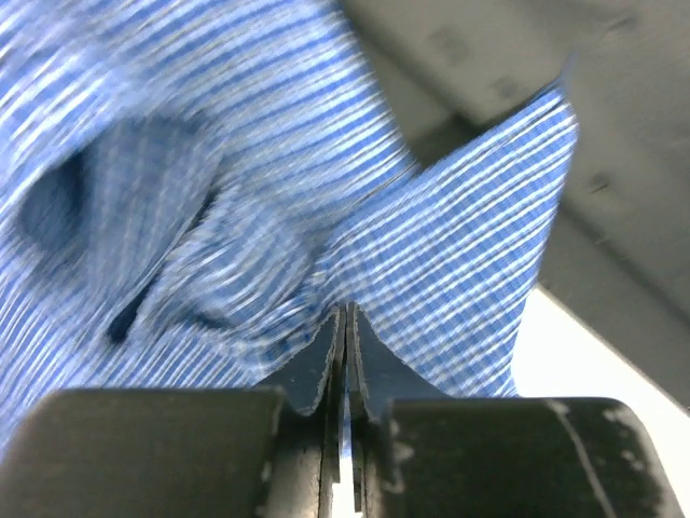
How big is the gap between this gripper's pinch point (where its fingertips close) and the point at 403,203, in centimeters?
4.9

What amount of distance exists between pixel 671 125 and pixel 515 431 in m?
0.184

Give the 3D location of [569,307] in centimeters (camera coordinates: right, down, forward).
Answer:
(10.6, 2.2, 20.3)

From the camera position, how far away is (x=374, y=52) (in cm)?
16.3

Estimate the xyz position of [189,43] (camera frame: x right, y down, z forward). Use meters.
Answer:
(-0.054, -0.073, 0.140)

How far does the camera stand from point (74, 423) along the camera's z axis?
32 millimetres

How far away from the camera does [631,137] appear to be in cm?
16.5

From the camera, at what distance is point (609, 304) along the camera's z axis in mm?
201

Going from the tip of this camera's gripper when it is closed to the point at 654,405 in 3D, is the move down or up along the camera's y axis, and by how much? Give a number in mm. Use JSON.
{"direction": "down", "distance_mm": 59}

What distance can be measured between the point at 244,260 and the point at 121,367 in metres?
0.080

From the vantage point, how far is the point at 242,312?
17.8 centimetres

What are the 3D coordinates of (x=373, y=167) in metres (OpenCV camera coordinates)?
(0.009, -0.036, 0.166)

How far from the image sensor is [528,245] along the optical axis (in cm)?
16.4

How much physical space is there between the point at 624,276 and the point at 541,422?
19.6 cm

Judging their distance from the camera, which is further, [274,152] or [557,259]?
[557,259]

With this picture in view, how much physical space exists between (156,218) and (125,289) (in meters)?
0.035

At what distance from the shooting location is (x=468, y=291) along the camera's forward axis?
164 mm

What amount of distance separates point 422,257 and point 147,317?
4.66 inches

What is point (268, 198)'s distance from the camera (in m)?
0.167

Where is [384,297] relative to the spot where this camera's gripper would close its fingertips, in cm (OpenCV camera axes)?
(1.5, -0.4, 1.6)

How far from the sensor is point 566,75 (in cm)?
15.8

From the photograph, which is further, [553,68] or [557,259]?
[557,259]

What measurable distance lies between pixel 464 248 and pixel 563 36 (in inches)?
3.35

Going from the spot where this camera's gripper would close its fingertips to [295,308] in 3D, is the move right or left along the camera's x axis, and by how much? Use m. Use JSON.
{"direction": "left", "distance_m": 0.021}
